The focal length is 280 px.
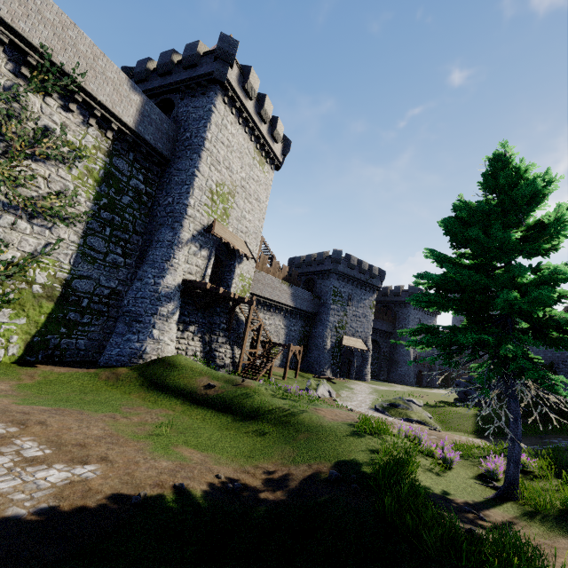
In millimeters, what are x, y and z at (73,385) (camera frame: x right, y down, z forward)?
(-9492, 4576, 12789)

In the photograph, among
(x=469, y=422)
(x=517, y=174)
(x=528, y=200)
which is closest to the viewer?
(x=528, y=200)

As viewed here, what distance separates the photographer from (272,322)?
32.9 m

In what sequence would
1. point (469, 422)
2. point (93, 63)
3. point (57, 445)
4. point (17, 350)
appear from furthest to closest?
point (469, 422) > point (93, 63) > point (17, 350) > point (57, 445)

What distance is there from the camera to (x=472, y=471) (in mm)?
9742

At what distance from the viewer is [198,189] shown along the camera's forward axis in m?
19.0

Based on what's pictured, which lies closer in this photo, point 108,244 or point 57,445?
point 57,445

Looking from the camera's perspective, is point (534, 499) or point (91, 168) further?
point (91, 168)

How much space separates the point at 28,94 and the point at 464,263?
64.1ft

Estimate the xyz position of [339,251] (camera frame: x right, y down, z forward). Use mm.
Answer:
(7623, -4452, 39031)

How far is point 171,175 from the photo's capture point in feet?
63.6

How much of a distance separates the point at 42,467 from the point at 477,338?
34.5 feet

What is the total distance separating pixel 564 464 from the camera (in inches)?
392

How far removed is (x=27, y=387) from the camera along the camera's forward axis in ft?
37.6

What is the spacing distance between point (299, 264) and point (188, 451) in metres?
37.4

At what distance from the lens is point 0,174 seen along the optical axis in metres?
12.0

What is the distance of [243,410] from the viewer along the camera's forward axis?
40.4 ft

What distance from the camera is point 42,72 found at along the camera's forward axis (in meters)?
13.0

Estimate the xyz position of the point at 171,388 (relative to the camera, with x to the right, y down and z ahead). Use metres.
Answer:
(-5.50, 5.11, 13.91)

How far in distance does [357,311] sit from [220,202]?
90.9 feet

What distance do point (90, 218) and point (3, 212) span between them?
143 inches

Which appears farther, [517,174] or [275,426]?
[275,426]

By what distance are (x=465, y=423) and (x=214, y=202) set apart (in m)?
23.1
